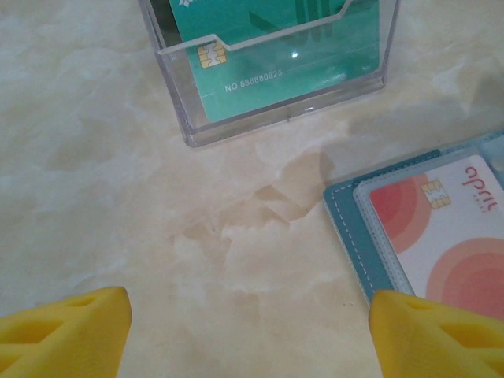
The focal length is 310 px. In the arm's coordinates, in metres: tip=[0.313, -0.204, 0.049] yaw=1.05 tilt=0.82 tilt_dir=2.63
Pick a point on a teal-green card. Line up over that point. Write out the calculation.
Teal-green card: at (247, 79)
Going straight down, the gripper lands at: (249, 306)
Offset right in the picture ≈ -0.001 m
Offset up in the picture ≈ 0.094 m
Picture right, in the arm's axes = (cos(yaw), sin(yaw)) = (cos(1.05), sin(1.05)) = (0.498, 0.867)
Picture up, in the arm's axes = (-sin(yaw), cos(yaw)) = (-0.867, 0.498)
Move = offset right × picture right + offset up × picture up = -0.001 × (0.498, 0.867) + 0.094 × (-0.867, 0.498) = (-0.082, 0.046) m
Goal = tip + move = (0.313, -0.204) + (-0.082, 0.046) = (0.231, -0.158) m
Length of the move = √((-0.082)² + 0.046²) = 0.094 m
Lined up before the move (within 0.02 m)? 0.094 ≥ 0.02, so no
